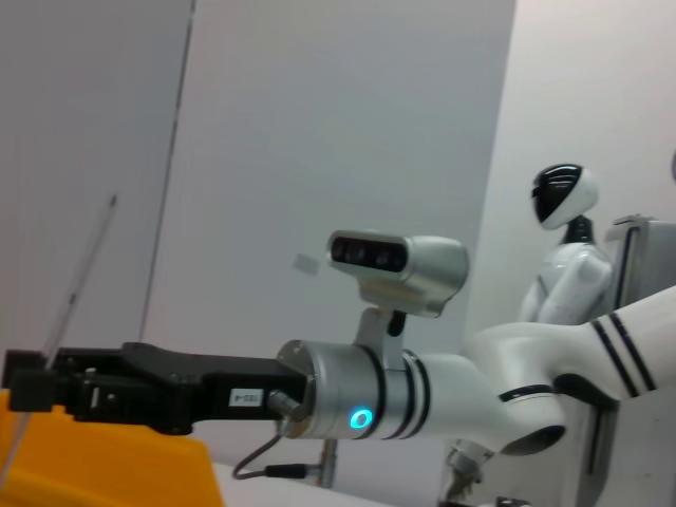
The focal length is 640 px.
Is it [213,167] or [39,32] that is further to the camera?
[213,167]

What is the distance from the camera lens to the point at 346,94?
31.33 inches

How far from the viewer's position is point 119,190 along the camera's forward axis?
72.5 centimetres

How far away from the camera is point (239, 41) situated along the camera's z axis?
815mm

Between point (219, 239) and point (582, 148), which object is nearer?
point (219, 239)

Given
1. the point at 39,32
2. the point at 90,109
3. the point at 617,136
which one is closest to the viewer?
the point at 39,32

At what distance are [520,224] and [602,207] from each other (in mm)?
307

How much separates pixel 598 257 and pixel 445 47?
128.6 centimetres

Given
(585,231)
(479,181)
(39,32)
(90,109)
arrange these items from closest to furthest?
(39,32)
(90,109)
(479,181)
(585,231)

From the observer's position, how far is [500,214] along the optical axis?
2518mm

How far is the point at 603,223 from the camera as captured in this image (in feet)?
8.126

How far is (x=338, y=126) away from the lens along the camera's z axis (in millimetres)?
797

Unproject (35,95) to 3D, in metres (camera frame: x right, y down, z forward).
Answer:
(-0.257, -0.140, 0.565)

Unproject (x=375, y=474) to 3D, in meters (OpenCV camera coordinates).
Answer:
(0.054, 0.268, 0.791)

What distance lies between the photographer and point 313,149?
2.631 feet

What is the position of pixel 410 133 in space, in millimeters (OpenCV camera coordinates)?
(96, -150, 785)

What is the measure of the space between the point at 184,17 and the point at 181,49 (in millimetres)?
39

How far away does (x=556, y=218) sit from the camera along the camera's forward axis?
2.044 meters

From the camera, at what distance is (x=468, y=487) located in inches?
80.22

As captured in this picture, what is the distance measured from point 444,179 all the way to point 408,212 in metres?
0.059

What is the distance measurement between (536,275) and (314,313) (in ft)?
6.151

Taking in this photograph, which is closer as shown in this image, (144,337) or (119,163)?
(119,163)

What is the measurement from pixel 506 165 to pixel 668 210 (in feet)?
2.016
